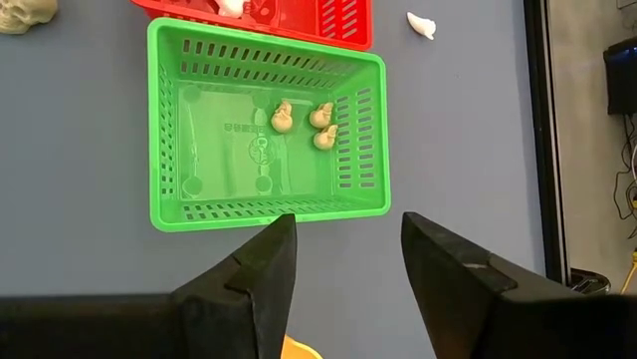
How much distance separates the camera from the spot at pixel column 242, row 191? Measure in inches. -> approximately 9.4 in
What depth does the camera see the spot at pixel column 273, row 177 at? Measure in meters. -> approximately 0.250 m
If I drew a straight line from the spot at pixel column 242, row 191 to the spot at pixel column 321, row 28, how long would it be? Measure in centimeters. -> approximately 14.8 cm
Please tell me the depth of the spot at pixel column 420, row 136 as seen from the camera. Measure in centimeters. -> approximately 31.8 cm
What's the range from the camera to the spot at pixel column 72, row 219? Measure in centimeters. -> approximately 19.5 cm
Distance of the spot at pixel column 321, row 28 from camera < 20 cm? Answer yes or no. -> no
